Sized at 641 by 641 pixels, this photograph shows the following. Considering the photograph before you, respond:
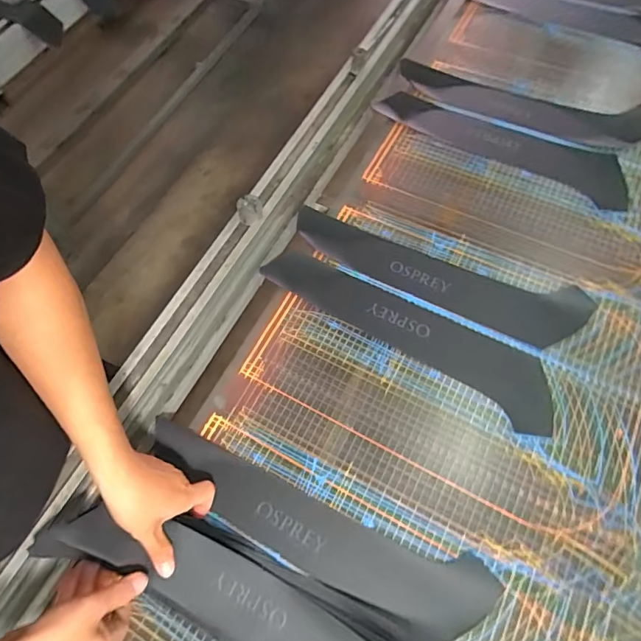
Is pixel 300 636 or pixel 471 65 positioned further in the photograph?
pixel 471 65

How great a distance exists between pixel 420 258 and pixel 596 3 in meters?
0.78

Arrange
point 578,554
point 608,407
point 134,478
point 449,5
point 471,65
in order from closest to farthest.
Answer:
point 134,478, point 578,554, point 608,407, point 471,65, point 449,5

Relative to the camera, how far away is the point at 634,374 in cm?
64.0

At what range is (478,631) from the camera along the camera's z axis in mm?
503

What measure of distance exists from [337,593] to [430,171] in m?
0.65

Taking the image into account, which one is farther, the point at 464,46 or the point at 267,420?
the point at 464,46

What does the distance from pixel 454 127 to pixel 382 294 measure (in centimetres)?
36.8

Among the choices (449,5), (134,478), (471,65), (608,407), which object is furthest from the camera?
(449,5)

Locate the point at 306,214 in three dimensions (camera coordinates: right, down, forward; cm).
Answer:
(-2.6, -17.2, 74.3)

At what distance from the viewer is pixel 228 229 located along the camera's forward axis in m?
0.69

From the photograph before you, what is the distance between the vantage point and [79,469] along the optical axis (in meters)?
0.53

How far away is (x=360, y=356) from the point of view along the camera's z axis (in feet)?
2.10

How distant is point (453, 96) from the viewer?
872 mm

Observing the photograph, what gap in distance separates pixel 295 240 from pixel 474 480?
1.373 ft

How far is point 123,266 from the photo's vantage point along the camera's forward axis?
5.279 feet

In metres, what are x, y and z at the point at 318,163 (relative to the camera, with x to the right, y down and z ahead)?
(-0.006, -0.276, 0.807)

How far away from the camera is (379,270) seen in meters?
0.70

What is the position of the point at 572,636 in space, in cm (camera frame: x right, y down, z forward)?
(26.5, 33.7, 50.4)

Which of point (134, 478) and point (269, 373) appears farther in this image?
point (269, 373)

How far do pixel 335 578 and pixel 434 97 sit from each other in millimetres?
806

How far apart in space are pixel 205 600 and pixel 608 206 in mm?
810

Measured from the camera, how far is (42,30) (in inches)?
36.76
